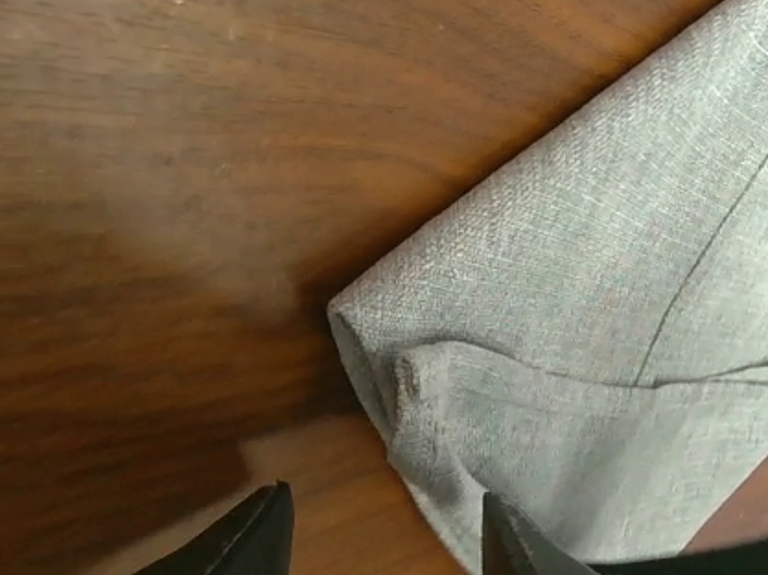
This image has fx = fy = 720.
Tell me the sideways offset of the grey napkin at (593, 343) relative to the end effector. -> right 2.4 inches
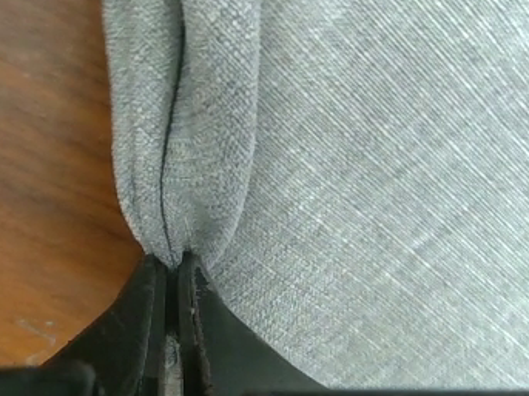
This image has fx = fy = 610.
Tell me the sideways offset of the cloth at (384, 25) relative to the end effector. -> right 1.9 inches
